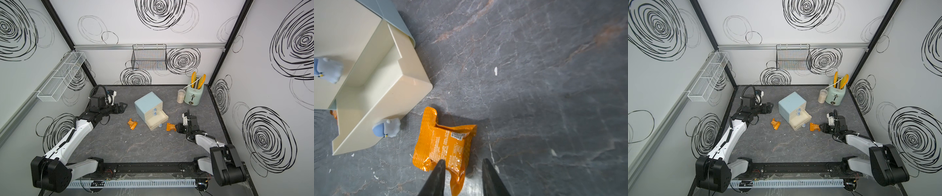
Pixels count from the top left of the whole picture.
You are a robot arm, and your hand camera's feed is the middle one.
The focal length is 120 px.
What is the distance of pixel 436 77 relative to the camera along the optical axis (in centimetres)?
16.3

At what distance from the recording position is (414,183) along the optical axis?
0.503 feet

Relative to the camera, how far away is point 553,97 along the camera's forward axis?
0.104 metres

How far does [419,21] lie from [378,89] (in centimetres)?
13.9

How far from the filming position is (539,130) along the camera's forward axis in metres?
0.104

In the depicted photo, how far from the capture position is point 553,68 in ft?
0.349

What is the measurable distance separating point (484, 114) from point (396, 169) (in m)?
0.158

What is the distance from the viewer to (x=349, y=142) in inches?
6.11

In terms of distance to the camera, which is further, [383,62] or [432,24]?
[383,62]

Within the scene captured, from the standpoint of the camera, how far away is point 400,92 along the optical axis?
0.132 m

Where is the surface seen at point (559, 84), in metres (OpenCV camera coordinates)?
(0.073, -0.011, 0.103)

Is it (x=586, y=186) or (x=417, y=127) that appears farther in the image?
(x=417, y=127)

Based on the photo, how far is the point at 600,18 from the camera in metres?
0.098

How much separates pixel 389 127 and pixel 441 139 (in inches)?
3.21

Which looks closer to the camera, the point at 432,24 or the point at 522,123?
the point at 522,123

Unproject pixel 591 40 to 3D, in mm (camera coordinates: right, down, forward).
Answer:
(94, -42, 98)

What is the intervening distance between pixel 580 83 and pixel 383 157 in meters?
0.268
